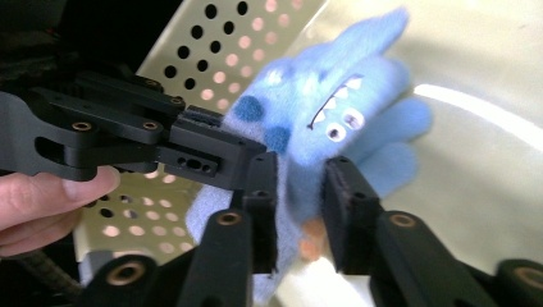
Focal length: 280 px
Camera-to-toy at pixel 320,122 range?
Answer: 86 millimetres
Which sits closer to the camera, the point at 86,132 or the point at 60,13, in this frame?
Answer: the point at 86,132
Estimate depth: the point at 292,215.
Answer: 88 millimetres
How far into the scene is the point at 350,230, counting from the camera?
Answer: 65 millimetres
